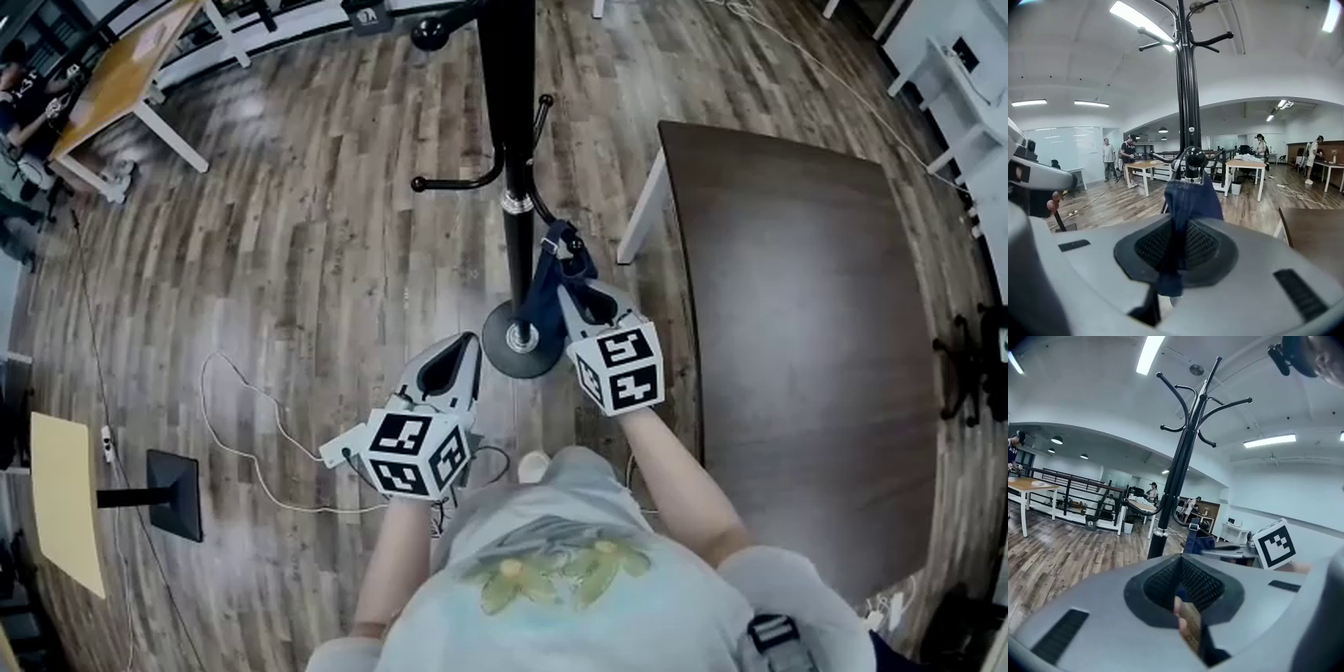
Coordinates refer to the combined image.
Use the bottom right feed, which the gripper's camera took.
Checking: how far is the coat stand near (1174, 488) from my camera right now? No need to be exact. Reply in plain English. Along the camera's viewing axis, the coat stand near (1174, 488) is 30 cm out.
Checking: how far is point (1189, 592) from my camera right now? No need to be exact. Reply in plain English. Along the camera's viewing axis, point (1189, 592) is 8 cm out.
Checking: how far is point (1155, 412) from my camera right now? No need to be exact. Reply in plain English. Along the camera's viewing axis, point (1155, 412) is 199 cm out.
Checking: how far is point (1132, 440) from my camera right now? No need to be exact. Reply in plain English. Along the camera's viewing axis, point (1132, 440) is 198 cm out.
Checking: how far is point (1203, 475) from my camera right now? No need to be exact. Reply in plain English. Along the camera's viewing axis, point (1203, 475) is 308 cm out.
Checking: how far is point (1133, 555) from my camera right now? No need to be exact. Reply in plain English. Along the camera's viewing axis, point (1133, 555) is 146 cm out.
